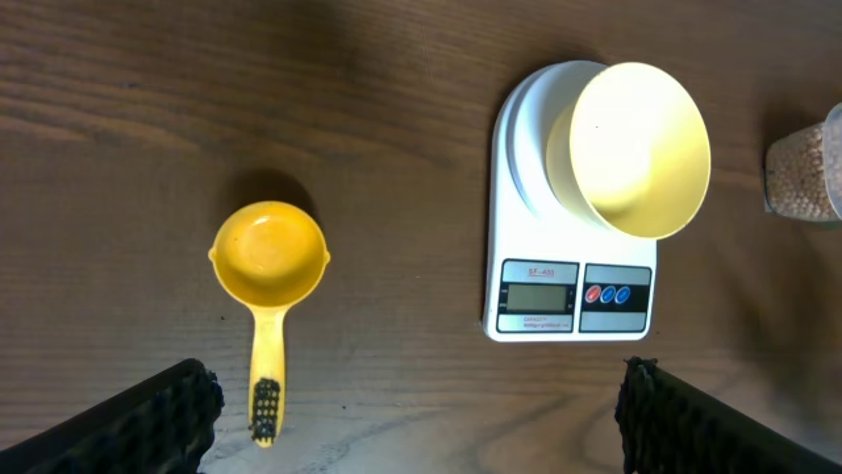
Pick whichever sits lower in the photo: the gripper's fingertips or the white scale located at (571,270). In the photo, the gripper's fingertips appear lower than the white scale located at (571,270).
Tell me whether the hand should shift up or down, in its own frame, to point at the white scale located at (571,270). Go down.
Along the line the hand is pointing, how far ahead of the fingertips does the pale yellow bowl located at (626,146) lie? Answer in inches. Close to 10.0 in.
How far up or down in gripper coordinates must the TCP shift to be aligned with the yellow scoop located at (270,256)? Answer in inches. Move 2.4 in down.
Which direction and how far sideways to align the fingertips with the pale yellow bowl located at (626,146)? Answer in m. Around 0.156 m to the right.
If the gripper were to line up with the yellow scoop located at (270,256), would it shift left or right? Should be left.
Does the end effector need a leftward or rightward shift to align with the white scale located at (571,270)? Right, that's it.
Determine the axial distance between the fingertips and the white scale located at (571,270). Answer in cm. About 21.5 cm along the axis.
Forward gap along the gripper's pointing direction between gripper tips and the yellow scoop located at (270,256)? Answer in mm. Approx. 174 mm.
